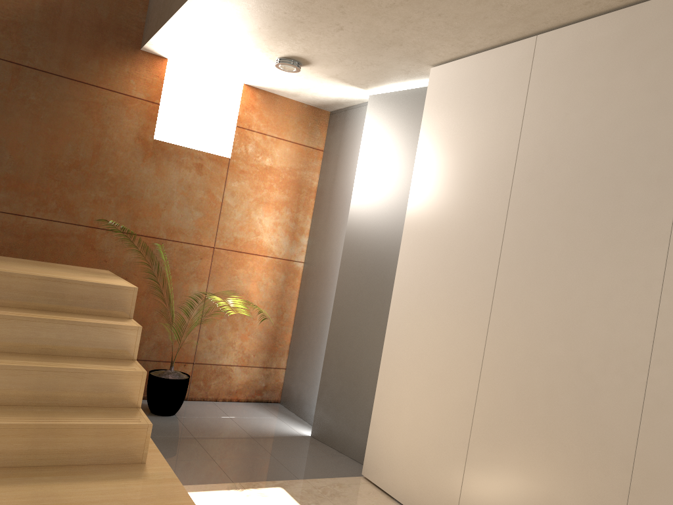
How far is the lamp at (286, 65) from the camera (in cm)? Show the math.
Edges: (275, 62), (301, 67)
Physical size ≈ 17.5 cm
Apparent size = sqrt((301 - 275)^2 + (67 - 62)^2) = 26 px
Focal length ≈ 580 px
Depth = focal length * physical size / apparent size = 580 * 17.5 / 26 = 390.4 cm
